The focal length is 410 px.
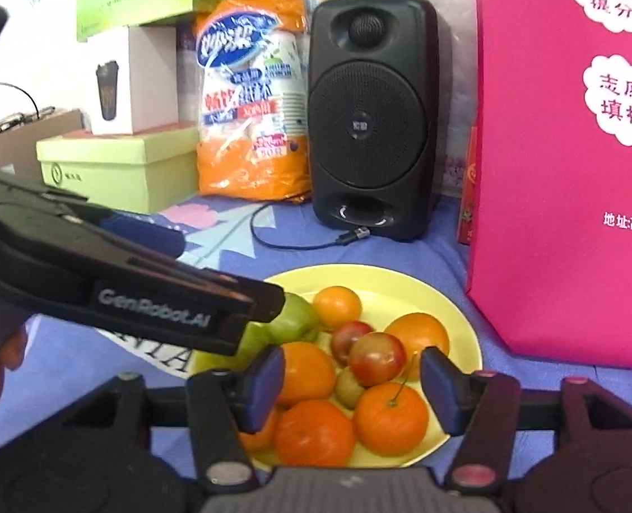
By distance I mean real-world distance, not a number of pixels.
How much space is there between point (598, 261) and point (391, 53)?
0.24 meters

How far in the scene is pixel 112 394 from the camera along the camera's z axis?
79 mm

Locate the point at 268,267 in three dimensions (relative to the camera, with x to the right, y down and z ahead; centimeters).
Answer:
(-4.3, 1.0, 37.7)

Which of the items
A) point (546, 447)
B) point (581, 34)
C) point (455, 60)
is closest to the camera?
point (546, 447)

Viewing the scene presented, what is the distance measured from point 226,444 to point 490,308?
0.22m

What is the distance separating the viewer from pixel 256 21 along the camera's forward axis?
0.43 metres

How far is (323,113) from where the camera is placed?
0.38 m

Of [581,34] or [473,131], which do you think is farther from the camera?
[473,131]

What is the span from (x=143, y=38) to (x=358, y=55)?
0.33 metres

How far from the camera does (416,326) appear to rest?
24.4 cm

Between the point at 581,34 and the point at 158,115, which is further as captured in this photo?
the point at 158,115

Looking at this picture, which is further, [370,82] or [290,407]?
[370,82]

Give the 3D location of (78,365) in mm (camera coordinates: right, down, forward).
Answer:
(-182, 83, 273)

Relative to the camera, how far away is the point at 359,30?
0.34m

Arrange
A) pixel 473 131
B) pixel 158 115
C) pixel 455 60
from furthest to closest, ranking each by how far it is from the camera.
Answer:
pixel 158 115, pixel 455 60, pixel 473 131

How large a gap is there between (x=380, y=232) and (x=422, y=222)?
42mm

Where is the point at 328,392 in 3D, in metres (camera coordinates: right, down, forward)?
(0.006, 0.076, 0.224)

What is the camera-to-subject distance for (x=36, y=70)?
722 mm

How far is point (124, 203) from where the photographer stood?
49.4 cm

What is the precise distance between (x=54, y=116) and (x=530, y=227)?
31.32 inches

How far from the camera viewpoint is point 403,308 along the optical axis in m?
0.31

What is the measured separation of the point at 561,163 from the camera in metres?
0.23

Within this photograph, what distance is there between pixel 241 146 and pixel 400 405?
362mm
